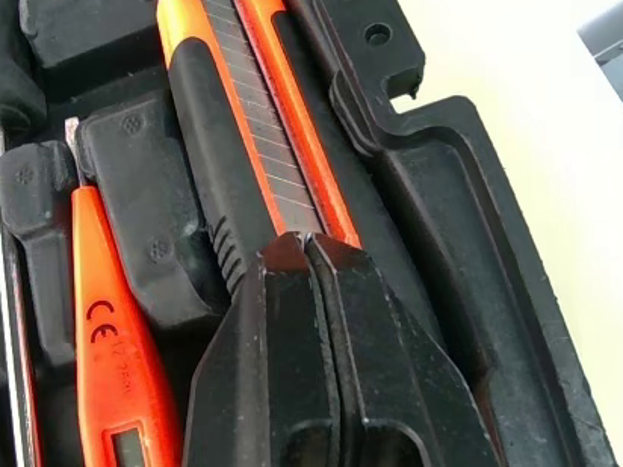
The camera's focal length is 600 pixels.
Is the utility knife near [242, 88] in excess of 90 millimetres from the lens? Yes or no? yes
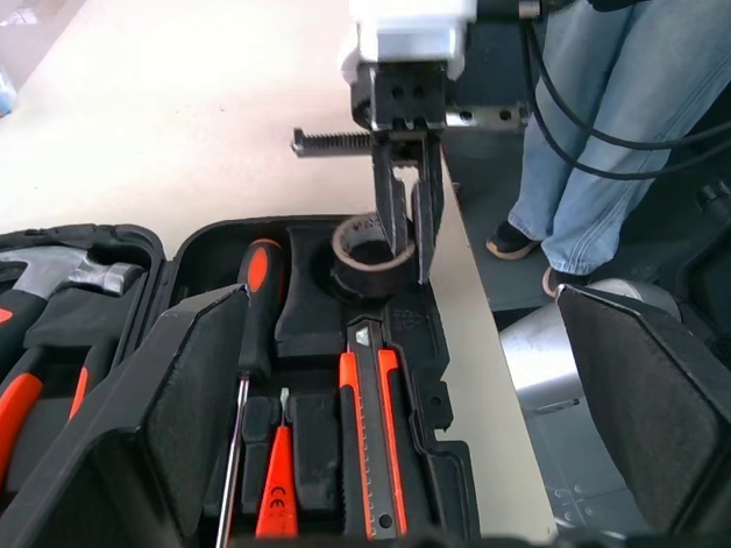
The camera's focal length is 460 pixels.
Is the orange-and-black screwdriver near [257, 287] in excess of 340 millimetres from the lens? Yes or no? no
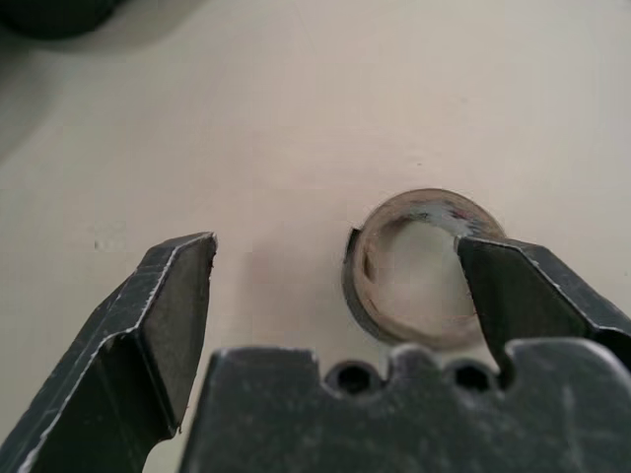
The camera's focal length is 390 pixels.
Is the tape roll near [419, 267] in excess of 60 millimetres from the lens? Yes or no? yes
